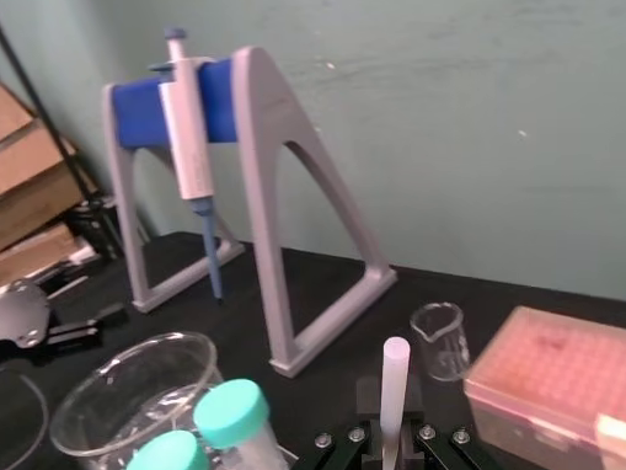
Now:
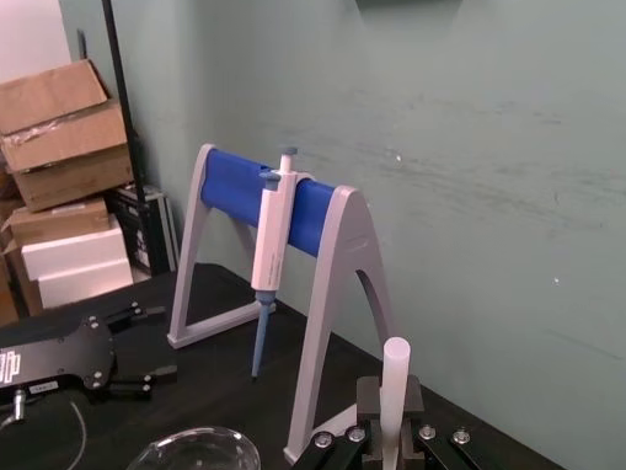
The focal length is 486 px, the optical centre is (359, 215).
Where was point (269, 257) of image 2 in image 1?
[191, 159]
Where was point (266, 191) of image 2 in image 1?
[163, 85]
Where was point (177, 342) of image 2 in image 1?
[145, 305]
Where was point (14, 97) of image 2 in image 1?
out of view
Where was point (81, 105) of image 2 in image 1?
[7, 131]
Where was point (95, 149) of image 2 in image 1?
[36, 173]
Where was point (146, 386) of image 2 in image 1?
[92, 330]
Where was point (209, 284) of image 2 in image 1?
[171, 249]
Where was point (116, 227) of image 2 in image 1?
[85, 246]
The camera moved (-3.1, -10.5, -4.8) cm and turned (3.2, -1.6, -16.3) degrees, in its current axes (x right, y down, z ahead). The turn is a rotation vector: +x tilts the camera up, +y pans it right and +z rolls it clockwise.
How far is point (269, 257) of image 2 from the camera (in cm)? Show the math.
Match in image 1: (191, 159)
Lens distortion: small
Corrected for the turn = (191, 159) rotated by (-3.2, 1.6, 16.3) degrees = (225, 144)
Shift in y = 144 - 257 = -113 px
Pixels from centre = 144 - 215 = -71 px
Depth = (focal length · move down - pixels from centre · move ahead) / shift = (486 · (-10.5) - (-71) · (-4.8)) / (-113) = (-5103 - 340.8) / (-113) = -5443.8 / (-113) = 48.2 cm
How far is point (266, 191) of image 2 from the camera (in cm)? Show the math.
Match in image 1: (163, 85)
Lens distortion: small
Corrected for the turn = (163, 85) rotated by (-3.2, 1.6, 16.3) degrees = (221, 68)
Shift in y = 68 - 191 = -123 px
Pixels from centre = 68 - 215 = -147 px
Depth = (focal length · move down - pixels from centre · move ahead) / shift = (486 · (-10.5) - (-147) · (-4.8)) / (-123) = (-5103 - 705.6) / (-123) = -5808.6 / (-123) = 47.2 cm
